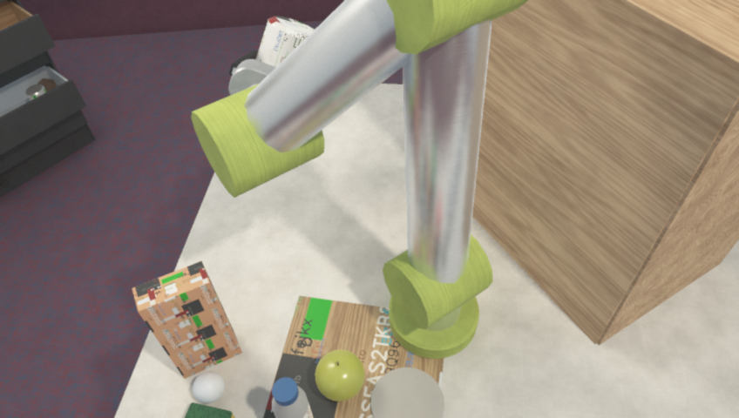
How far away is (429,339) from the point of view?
80.2cm

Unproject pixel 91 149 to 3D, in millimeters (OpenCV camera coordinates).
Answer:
(-1229, -263, 2489)

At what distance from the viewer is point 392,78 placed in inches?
107.70

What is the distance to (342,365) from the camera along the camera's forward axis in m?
0.752

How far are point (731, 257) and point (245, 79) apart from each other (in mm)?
809

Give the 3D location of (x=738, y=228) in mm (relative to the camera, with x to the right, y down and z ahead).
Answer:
(527, 28, 806)

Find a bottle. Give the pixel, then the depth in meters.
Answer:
[289, 400], 0.657 meters

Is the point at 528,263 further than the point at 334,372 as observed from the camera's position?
Yes

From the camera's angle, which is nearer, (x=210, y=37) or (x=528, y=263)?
(x=528, y=263)

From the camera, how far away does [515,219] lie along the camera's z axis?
2.854ft

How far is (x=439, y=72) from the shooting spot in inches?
19.25

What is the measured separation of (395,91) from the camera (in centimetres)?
122.4

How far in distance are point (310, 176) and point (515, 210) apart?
0.399m

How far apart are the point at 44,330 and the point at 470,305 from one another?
65.84 inches

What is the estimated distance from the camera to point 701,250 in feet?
2.535

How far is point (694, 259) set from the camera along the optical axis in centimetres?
78.9

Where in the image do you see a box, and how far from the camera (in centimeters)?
(187,319), 72.1 centimeters

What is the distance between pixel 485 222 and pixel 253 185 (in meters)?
0.478

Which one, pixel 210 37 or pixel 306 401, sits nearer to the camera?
pixel 306 401
